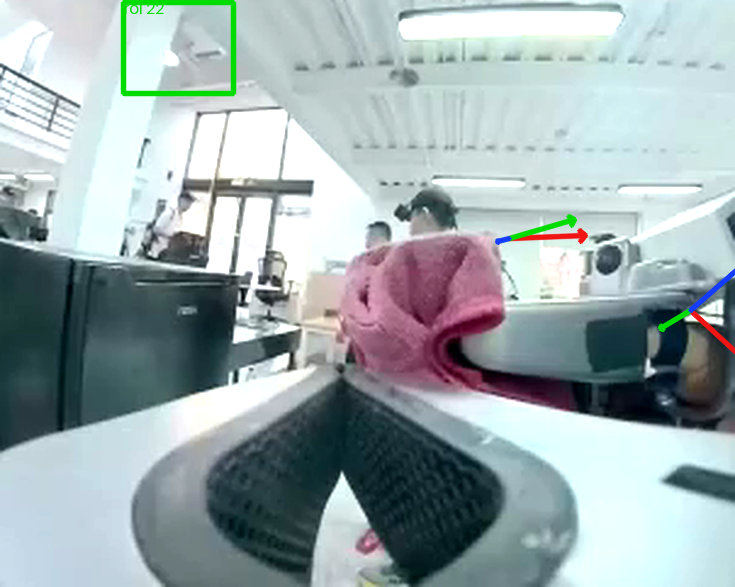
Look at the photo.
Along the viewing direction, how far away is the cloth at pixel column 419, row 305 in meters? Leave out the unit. 0.13
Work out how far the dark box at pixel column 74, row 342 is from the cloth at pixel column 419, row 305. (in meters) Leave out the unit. 0.51
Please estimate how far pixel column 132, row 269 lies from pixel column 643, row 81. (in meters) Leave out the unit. 3.32
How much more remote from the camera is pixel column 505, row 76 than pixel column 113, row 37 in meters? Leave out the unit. 1.19
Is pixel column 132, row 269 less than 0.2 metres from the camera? No
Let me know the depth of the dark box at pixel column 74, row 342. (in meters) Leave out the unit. 0.43
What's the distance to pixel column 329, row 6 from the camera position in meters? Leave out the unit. 1.86
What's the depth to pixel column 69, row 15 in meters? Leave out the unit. 4.12
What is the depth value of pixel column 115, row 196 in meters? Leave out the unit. 1.28
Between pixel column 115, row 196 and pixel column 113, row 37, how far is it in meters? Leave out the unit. 0.77
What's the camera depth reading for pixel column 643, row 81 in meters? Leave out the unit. 2.13
